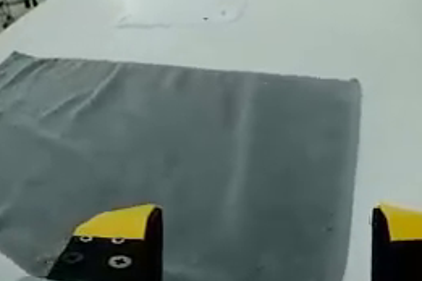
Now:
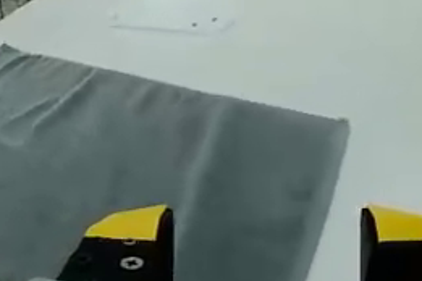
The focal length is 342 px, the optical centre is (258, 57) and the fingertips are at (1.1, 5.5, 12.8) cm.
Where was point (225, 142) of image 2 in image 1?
[259, 111]
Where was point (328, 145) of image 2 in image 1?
[347, 102]
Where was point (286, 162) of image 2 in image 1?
[315, 119]
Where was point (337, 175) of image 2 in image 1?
[358, 123]
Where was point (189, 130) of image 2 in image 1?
[226, 103]
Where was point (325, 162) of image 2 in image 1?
[347, 116]
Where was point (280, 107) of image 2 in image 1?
[298, 75]
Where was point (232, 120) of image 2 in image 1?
[260, 91]
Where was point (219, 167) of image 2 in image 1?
[258, 131]
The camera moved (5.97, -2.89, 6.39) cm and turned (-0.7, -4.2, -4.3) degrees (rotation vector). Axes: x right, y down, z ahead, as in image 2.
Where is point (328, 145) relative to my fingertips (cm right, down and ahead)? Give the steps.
Match in image 1: (347, 102)
Lens distortion: small
With the camera's turn undone = (347, 102) rotated by (0.7, 4.2, 4.3) degrees = (371, 106)
Parallax in x = 371 - 328 = 43 px
Pixels from centre = 371 - 258 = 113 px
Depth = (focal length * move right - pixels from centre * move ahead) / parallax = (342 * 5.97 - 113 * 6.39) / 43 = (2041.74 - 722.07) / 43 = 1319.67 / 43 = 30.7 cm
Right of the camera ≈ 6.6 cm
Down from the camera ≈ 8.2 cm
Offset = (right, down, depth) - fingertips = (6.6, 8.2, 30.7) - (1.1, 5.5, 12.8) = (5.5, 2.7, 17.9) cm
Between the fingers? no
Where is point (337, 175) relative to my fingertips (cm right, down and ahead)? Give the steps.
Match in image 1: (358, 123)
Lens distortion: too large to triangulate
Depth by eye ≈ 27.6 cm
Right of the camera ≈ 6.7 cm
Down from the camera ≈ 10.1 cm
Offset = (right, down, depth) - fingertips = (6.7, 10.1, 27.6) - (1.1, 5.5, 12.8) = (5.6, 4.6, 14.8) cm
Between the fingers? no
